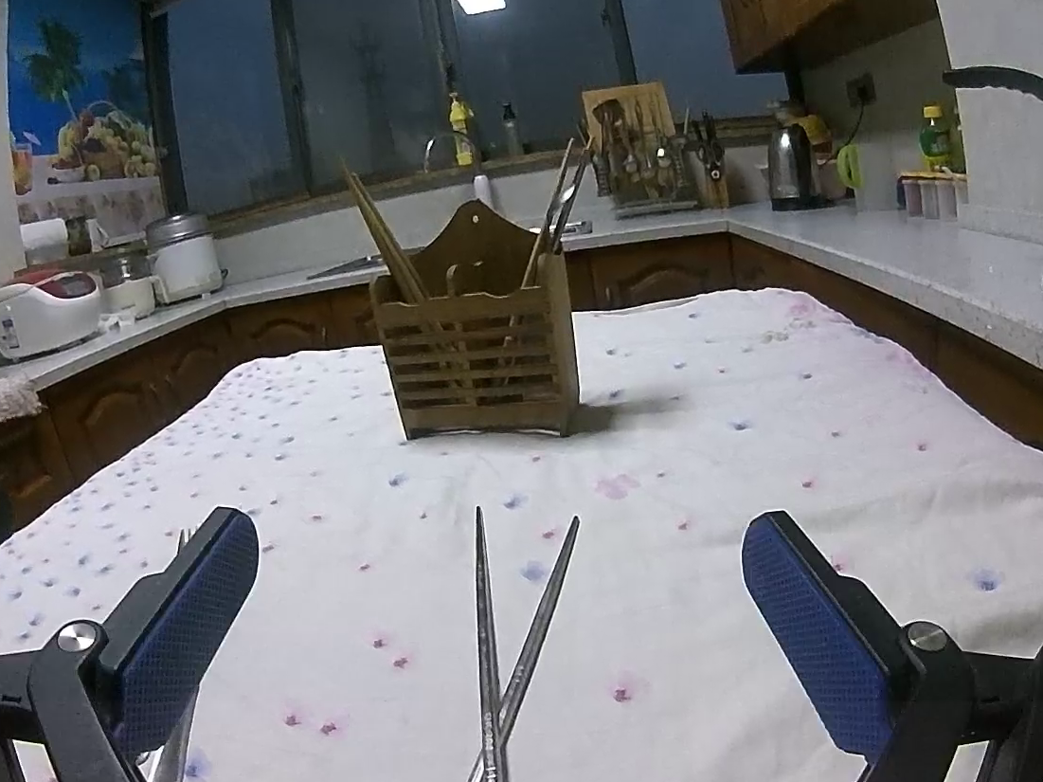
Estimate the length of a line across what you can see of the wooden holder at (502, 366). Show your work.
Actual size ≈ 19.1 cm
Edge pixels: (459, 208), (485, 429)
Size in pixels = √((485 - 459)² + (429 - 208)²) = 223 px
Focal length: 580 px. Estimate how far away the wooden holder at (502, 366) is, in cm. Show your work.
Distance from the camera = focal length · actual size / size in pixels = 580 · 19.1 / 223 = 49.7 cm
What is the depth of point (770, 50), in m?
1.460
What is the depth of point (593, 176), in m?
1.895
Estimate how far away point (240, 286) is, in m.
1.889
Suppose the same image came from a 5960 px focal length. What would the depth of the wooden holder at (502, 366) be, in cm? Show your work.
Distance from the camera = focal length · actual size / size in pixels = 5960 · 19.1 / 223 = 510.5 cm
